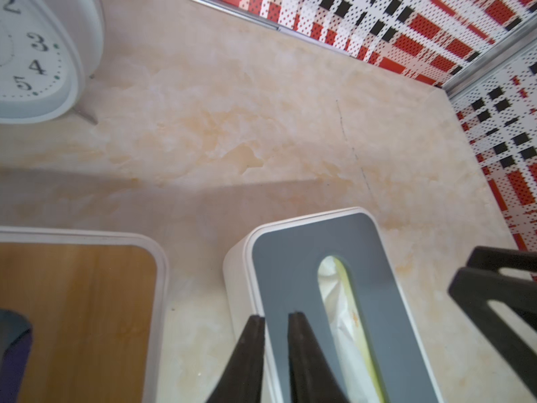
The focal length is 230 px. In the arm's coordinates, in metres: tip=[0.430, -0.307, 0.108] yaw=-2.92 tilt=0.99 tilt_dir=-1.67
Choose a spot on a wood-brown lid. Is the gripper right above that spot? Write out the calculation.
Wood-brown lid: at (89, 296)
Where the gripper would land: (221, 321)
Gap right in the image ≈ -0.074 m
Gap up in the image ≈ 0.011 m
Image right, in the arm's axes = (cos(yaw), sin(yaw)) = (cos(-2.92), sin(-2.92)) = (-0.976, -0.220)
Image up, in the arm's axes = (-sin(yaw), cos(yaw)) = (0.220, -0.976)
Move = gap right * image right + gap up * image up = -0.074 * (-0.976, -0.220) + 0.011 * (0.220, -0.976) = (0.075, 0.006) m
Target = tip + move = (0.430, -0.307) + (0.075, 0.006) = (0.505, -0.301) m
Length of the move = sqrt(0.075^2 + 0.006^2) = 0.075 m
Lined up (within 0.02 m)? 0.075 >= 0.02, so no
